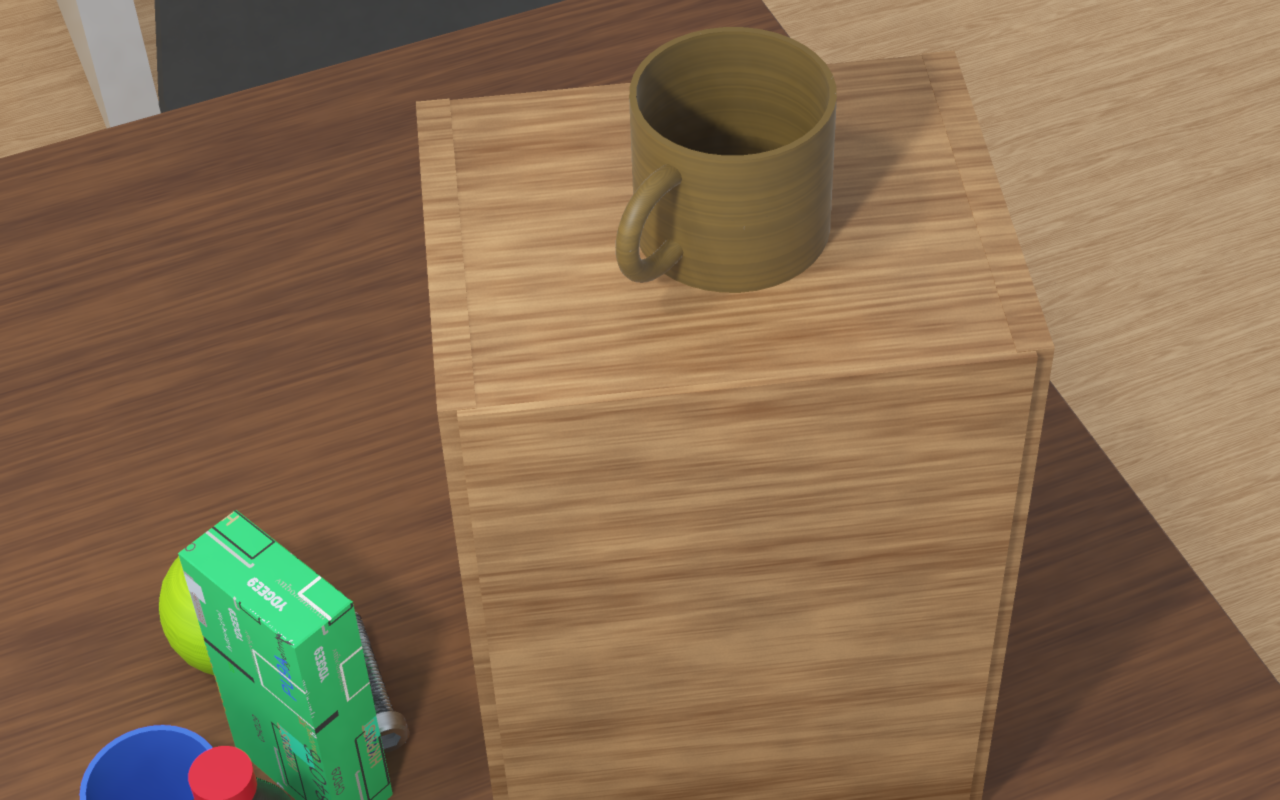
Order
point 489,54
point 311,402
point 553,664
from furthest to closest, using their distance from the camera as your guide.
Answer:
point 489,54, point 311,402, point 553,664

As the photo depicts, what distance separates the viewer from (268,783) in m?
1.062

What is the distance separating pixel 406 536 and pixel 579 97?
385mm

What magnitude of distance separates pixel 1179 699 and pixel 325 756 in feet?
1.571

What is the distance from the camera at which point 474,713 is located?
1.238 m

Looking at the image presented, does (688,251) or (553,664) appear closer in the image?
(688,251)

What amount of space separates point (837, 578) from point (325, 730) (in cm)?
28.5

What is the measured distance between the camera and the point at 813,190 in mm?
922

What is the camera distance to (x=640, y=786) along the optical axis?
3.685 feet

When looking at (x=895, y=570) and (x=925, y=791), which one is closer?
(x=895, y=570)

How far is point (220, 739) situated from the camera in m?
1.231

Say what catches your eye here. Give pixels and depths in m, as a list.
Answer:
- mug [721, 197]: 0.905 m

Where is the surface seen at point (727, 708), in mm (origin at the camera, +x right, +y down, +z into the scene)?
(43, 153, 1080)

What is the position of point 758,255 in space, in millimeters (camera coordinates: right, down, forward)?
(51, -62, 930)

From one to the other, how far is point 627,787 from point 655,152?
1.221ft

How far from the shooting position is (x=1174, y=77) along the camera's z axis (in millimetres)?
2758

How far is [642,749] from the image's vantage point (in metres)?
1.098

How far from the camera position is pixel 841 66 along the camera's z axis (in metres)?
1.047
